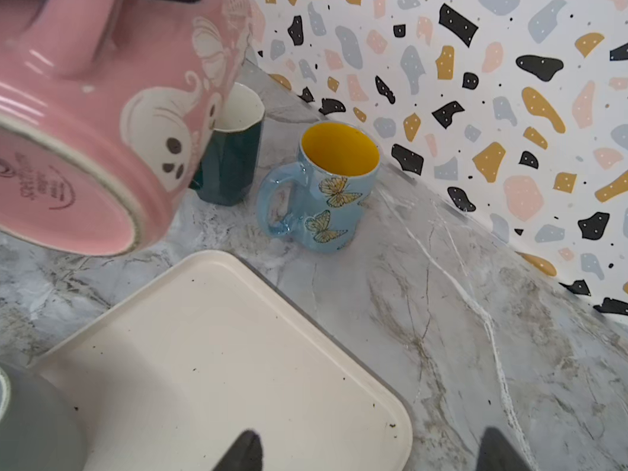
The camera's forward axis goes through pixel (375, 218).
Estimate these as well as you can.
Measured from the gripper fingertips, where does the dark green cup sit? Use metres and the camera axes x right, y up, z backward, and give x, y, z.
(-0.154, 0.094, -0.327)
